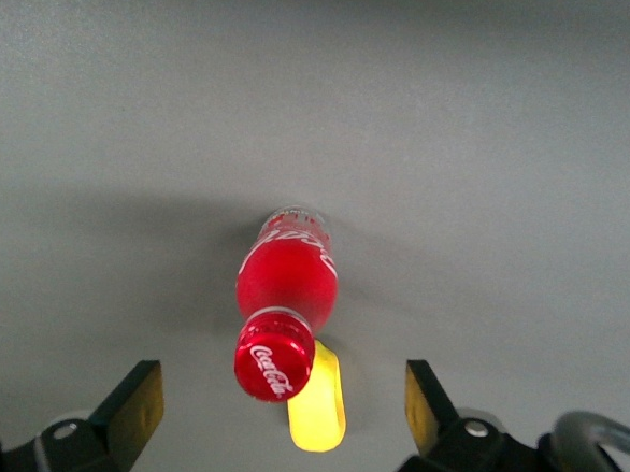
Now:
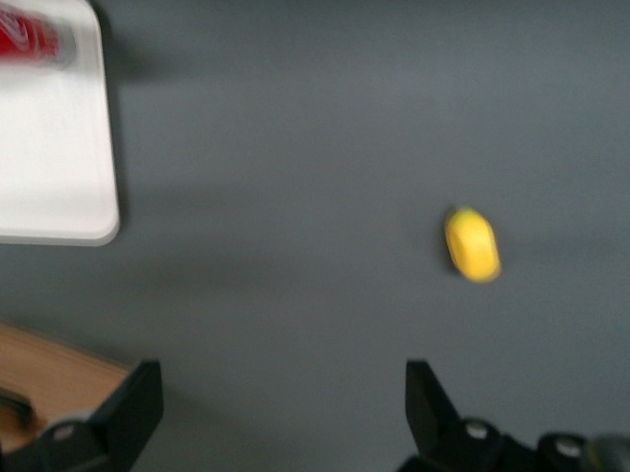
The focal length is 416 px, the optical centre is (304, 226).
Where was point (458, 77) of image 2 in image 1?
[320, 147]
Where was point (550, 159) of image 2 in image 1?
[453, 288]
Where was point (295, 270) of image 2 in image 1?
[59, 389]
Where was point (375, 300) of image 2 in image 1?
[179, 452]
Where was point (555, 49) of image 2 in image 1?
[468, 130]
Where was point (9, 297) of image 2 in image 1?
out of view
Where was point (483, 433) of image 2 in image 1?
on the gripper
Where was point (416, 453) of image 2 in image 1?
on the gripper
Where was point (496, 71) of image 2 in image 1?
[378, 147]
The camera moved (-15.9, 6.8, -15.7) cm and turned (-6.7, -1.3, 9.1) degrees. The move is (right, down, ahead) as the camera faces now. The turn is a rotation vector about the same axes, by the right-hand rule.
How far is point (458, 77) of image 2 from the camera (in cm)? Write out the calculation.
Match in image 1: (320, 147)
Lens distortion: small
With the camera's turn undone = (320, 147) rotated by (6.7, 1.3, -9.1) degrees = (313, 93)
Disparity in x = 313 - 458 = -145 px
Pixels from centre = 313 - 304 = 9 px
Depth = (focal length * move right - pixels from centre * move ahead) / disparity = (416 * (-15.9) - 9 * (-15.7)) / (-145) = (-6614.4 - (-141.3)) / (-145) = -6473.1 / (-145) = 44.6 cm
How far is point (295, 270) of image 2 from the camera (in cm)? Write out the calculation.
Match in image 1: (59, 389)
Lens distortion: small
With the camera's turn undone = (59, 389) rotated by (6.7, 1.3, -9.1) degrees = (105, 367)
Disparity in x = 105 - 295 = -190 px
Pixels from centre = 105 - 304 = -199 px
Depth = (focal length * move right - pixels from centre * move ahead) / disparity = (416 * (-15.9) - (-199) * (-15.7)) / (-190) = (-6614.4 - 3124.3) / (-190) = -9738.7 / (-190) = 51.3 cm
